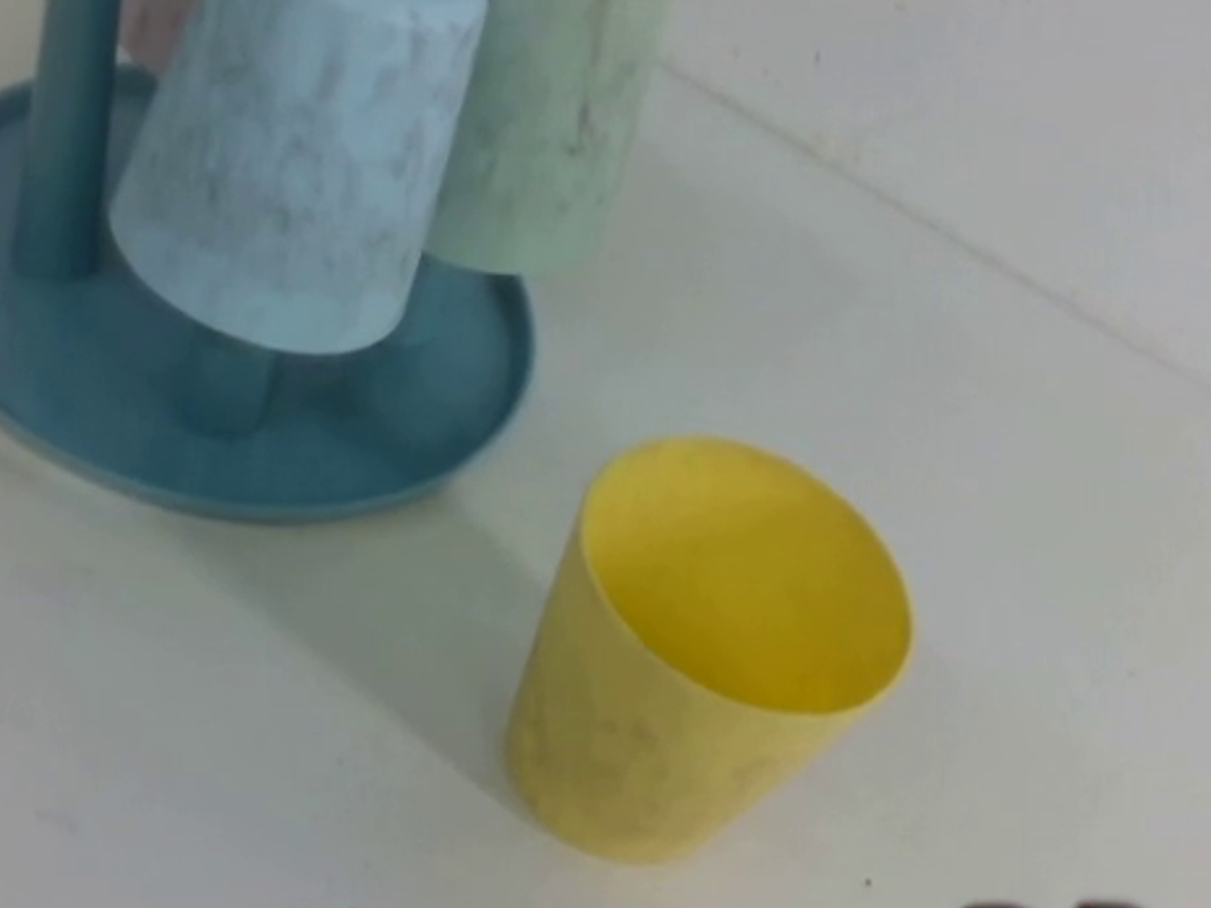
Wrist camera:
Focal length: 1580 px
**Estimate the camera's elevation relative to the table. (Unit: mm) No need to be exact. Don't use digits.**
Three hundred seventeen millimetres.

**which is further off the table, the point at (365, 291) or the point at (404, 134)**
The point at (404, 134).

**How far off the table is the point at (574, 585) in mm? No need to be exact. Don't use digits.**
Seventy-seven millimetres.

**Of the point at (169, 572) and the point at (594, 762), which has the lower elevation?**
The point at (169, 572).

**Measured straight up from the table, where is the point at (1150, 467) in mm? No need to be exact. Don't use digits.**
Zero millimetres.

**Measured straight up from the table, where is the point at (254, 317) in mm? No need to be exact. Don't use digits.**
Sixty-nine millimetres.

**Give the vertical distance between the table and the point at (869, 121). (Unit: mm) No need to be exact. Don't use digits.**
Nineteen millimetres.

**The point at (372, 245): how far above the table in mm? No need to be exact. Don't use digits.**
Ninety millimetres.

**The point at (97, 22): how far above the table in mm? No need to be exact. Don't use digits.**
Eighty-two millimetres.

